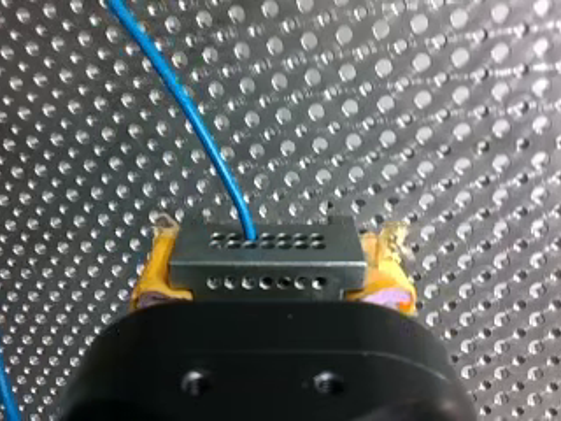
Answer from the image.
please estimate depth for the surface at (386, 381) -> 7.2 cm
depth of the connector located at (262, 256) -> 11.6 cm
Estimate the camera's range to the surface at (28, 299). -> 41.4 cm
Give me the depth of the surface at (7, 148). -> 37.0 cm
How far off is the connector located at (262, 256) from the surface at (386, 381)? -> 4.9 cm
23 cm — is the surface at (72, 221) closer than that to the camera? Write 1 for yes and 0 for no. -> 0
